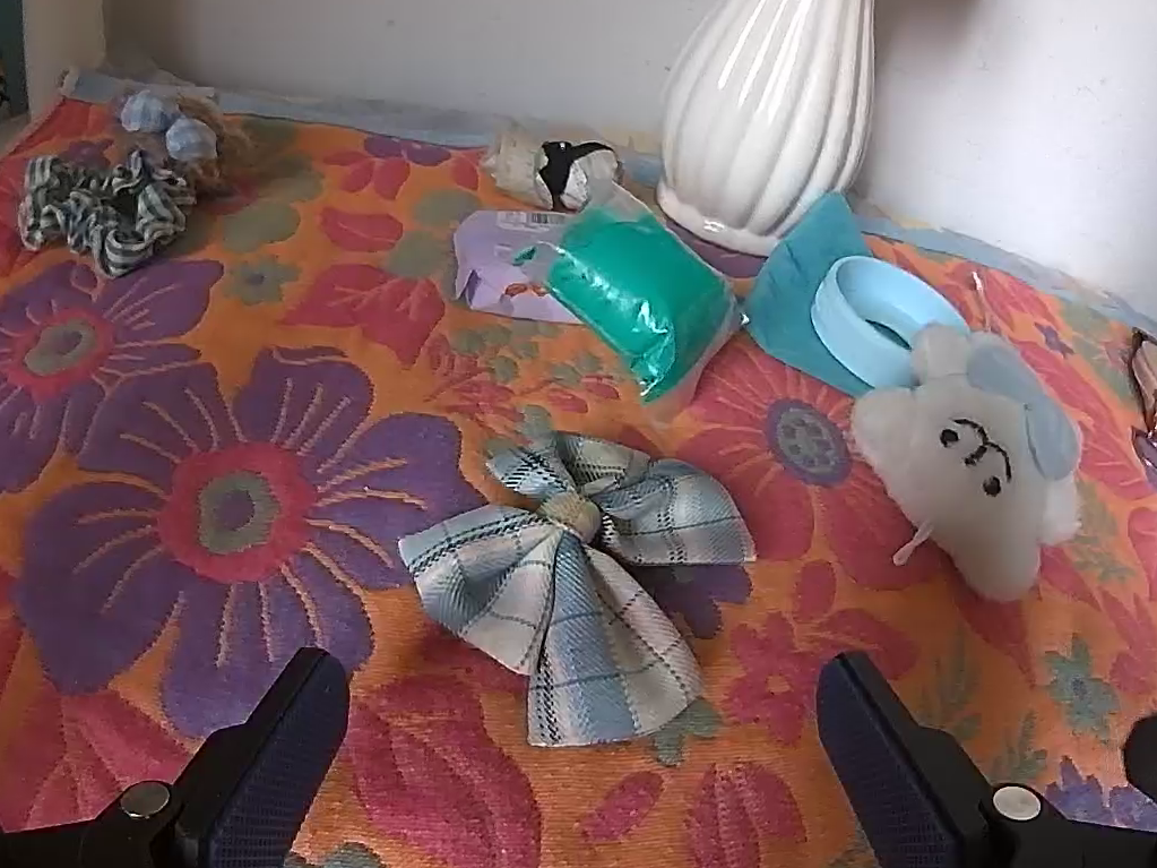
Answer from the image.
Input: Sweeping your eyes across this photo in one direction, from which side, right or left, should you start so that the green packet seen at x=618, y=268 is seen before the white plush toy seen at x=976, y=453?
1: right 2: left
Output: 2: left
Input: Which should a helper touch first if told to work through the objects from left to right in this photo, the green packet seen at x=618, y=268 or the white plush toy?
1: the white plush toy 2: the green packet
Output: 2: the green packet
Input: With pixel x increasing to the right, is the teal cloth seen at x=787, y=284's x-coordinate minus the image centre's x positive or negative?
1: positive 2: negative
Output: 1: positive
